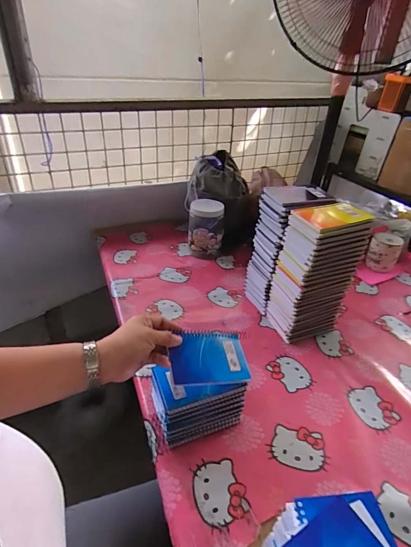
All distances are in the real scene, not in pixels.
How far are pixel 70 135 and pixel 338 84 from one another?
73.9 centimetres

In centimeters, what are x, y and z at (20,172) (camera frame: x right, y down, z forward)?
(-52.5, -28.7, 90.0)

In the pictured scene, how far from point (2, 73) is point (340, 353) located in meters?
2.104

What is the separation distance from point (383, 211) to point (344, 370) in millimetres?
1154

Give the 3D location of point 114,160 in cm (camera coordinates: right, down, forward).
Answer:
(-28.3, -35.3, 98.8)

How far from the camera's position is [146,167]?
1.043 m

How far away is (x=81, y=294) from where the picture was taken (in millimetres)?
1113

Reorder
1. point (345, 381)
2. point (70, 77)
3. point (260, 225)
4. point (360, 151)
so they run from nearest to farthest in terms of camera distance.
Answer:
point (345, 381) → point (260, 225) → point (360, 151) → point (70, 77)

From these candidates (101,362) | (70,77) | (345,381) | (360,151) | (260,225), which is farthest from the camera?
(70,77)

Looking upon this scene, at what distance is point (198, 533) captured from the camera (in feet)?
1.442

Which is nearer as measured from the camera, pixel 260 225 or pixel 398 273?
pixel 260 225

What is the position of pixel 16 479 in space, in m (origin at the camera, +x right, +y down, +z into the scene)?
(-0.126, 0.137, 0.221)

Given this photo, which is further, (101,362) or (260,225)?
(260,225)

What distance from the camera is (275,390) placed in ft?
2.047

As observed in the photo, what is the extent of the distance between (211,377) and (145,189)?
74.7 centimetres

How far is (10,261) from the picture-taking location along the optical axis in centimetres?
101.4

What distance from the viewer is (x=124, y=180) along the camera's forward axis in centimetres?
102.9

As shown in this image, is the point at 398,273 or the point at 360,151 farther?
the point at 360,151

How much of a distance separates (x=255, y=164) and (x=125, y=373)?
1.007m

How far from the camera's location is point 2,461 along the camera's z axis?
22.1 cm

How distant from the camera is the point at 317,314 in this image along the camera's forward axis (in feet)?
2.300

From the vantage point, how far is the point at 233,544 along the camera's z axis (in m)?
0.433

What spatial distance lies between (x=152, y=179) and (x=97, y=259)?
12.73 inches
